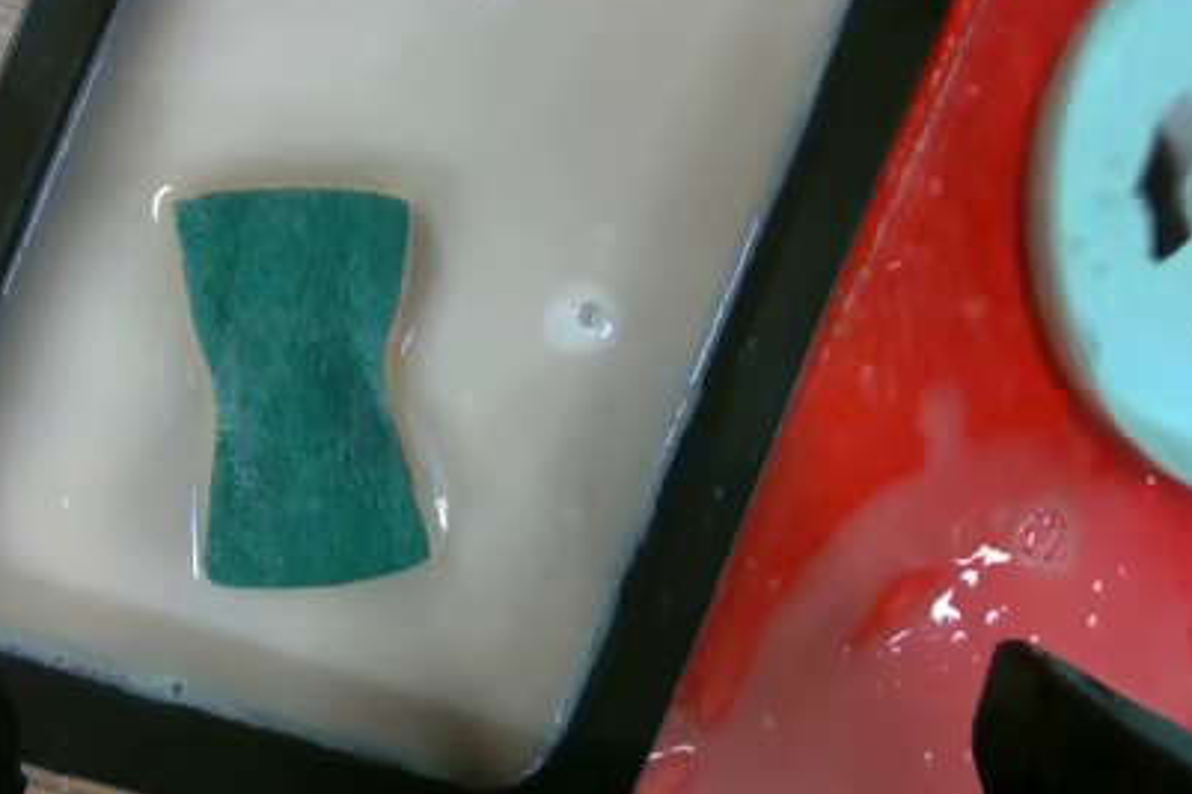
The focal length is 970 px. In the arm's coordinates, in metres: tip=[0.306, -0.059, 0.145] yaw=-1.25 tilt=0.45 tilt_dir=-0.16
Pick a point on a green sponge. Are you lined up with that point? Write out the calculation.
Green sponge: at (307, 385)
Going straight down, the gripper lands at: (363, 463)
Offset right in the image ≈ -0.014 m
Offset up in the image ≈ 0.019 m
Image right, in the arm's axes = (cos(yaw), sin(yaw)) = (cos(-1.25), sin(-1.25)) = (0.315, -0.949)
Image up, in the arm's axes = (-sin(yaw), cos(yaw)) = (0.949, 0.315)
Move = offset right × image right + offset up × image up = -0.014 × (0.315, -0.949) + 0.019 × (0.949, 0.315) = (0.014, 0.019) m
Goal = tip + move = (0.306, -0.059) + (0.014, 0.019) = (0.320, -0.040) m
Distance to move = √(0.014² + 0.019²) = 0.024 m
Lined up (within 0.02 m)? 0.024 ≥ 0.02, so no
